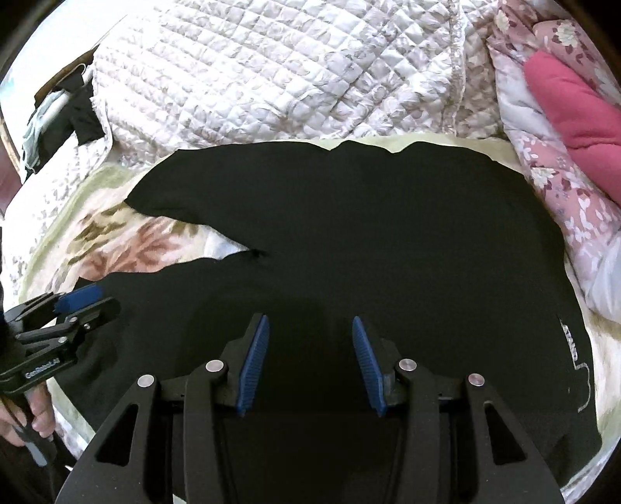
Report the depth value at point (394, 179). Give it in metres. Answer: 0.22 m.
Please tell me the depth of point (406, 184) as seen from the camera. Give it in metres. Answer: Close to 0.21 m.
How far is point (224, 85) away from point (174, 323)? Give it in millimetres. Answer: Estimated: 406 mm.
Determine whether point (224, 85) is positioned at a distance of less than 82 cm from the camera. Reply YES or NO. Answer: YES.
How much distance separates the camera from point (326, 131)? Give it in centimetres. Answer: Depth: 37 cm.
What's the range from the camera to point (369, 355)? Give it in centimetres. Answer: Estimated at 9 cm.
